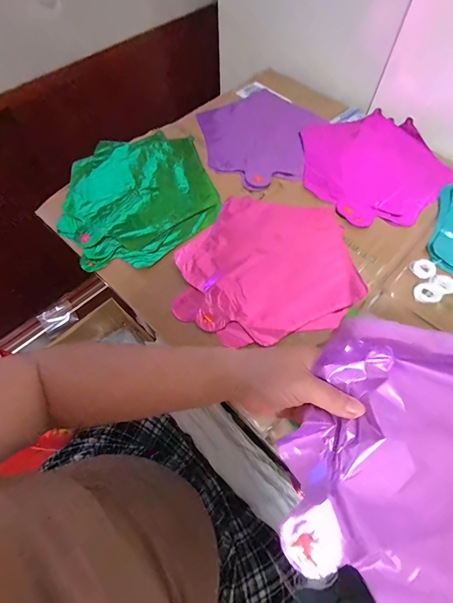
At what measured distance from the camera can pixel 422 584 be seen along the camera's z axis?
0.220m

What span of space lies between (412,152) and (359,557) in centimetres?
62.3

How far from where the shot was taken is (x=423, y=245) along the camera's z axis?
460mm

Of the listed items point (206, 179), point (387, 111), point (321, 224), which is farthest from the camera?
point (387, 111)

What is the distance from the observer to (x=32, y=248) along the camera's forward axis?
16.48 inches

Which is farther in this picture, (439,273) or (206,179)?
(206,179)

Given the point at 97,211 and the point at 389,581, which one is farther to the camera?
the point at 97,211

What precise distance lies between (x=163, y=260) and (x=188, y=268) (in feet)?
0.125

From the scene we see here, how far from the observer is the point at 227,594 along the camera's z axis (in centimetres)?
42.8

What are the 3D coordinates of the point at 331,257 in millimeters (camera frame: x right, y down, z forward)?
(148, -62, 444)

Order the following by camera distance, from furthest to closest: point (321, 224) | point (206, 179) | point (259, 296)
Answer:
point (206, 179) → point (321, 224) → point (259, 296)

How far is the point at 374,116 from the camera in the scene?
0.608 meters

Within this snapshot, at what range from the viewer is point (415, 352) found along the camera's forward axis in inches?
9.61

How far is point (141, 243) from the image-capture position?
457 mm

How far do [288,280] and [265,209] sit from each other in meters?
0.133

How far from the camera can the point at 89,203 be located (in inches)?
19.71

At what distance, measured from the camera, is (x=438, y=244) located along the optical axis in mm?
455

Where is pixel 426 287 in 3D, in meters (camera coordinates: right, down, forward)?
(0.262, -0.018, 0.413)

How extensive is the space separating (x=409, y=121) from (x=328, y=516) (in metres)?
0.660

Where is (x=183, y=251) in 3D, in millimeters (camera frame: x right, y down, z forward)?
(-60, -70, 441)

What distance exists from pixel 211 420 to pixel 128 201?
1.320 feet

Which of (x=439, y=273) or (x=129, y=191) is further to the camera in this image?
(x=129, y=191)

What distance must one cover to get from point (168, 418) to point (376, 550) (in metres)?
0.396
